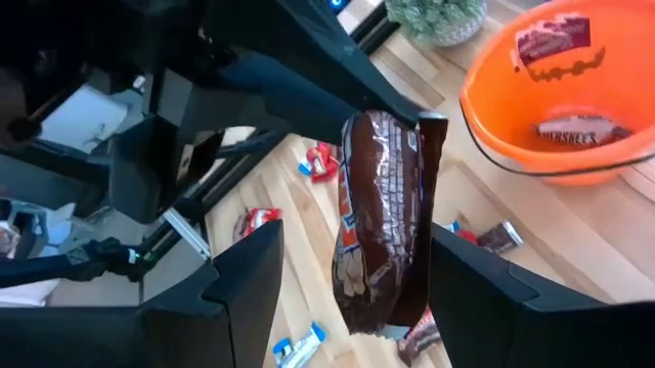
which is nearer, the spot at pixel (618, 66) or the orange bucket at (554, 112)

spot at pixel (618, 66)

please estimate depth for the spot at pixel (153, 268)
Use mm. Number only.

855

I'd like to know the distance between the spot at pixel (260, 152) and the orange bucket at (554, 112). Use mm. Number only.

522

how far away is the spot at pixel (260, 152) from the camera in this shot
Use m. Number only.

0.712

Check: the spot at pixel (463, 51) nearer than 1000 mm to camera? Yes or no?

Yes

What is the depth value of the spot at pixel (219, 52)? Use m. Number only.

0.126

